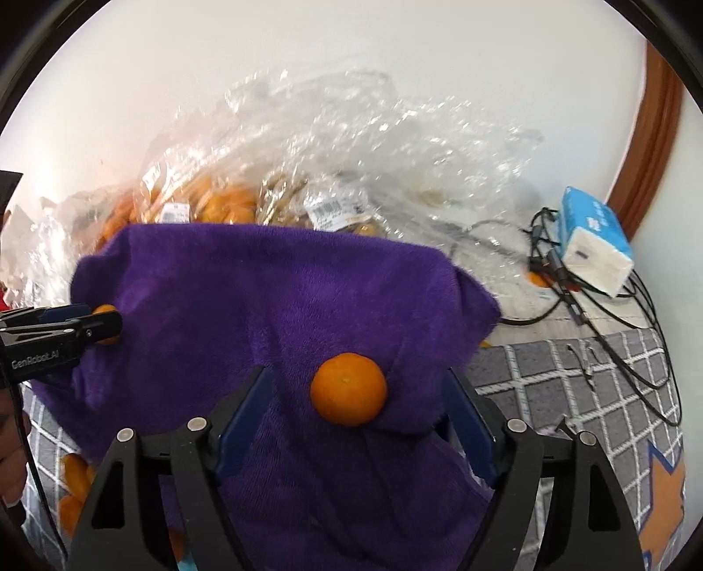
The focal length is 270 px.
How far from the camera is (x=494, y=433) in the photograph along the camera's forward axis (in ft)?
0.211

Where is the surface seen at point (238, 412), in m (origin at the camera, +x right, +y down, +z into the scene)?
(-0.037, 0.036, 0.074)

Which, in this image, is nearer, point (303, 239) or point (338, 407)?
point (338, 407)

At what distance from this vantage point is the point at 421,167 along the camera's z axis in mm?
238

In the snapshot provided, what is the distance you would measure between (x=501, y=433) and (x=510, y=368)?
0.119 metres

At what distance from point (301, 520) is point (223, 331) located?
13.5 centimetres

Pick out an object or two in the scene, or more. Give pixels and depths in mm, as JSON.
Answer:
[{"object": "mandarin", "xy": [348, 389], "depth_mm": 129}, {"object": "grey grid cloth", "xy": [571, 374], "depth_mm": 156}]

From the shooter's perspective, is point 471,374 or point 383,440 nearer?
point 383,440

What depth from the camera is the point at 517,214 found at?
0.982 ft

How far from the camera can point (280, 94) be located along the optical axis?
220mm

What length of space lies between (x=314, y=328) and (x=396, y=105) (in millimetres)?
217

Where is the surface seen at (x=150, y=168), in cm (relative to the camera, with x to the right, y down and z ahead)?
(-25.1, -15.8, 22.9)

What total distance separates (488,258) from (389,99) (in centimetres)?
19.2

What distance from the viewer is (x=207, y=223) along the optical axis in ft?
0.683

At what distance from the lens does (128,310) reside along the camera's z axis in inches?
7.18

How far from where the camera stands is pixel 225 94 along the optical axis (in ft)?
0.673

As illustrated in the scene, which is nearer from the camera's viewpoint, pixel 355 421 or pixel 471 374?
pixel 355 421

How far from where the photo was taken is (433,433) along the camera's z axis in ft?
0.383
